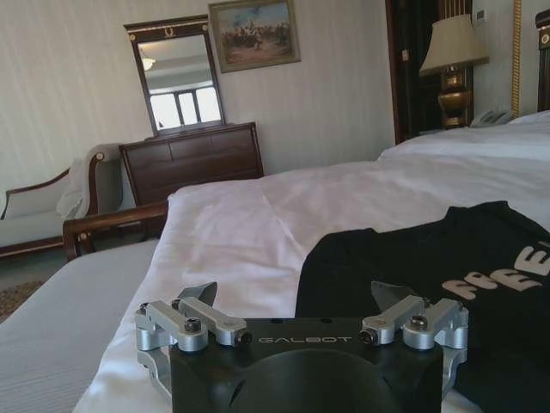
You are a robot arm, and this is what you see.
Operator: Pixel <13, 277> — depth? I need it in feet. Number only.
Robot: 8.5
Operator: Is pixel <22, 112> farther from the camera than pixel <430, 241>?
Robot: yep
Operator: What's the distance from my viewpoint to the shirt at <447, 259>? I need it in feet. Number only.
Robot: 1.6
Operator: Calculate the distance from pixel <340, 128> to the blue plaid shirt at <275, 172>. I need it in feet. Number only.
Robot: not visible
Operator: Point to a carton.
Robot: not in view
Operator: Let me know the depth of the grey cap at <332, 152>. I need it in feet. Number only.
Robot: grey cap not found
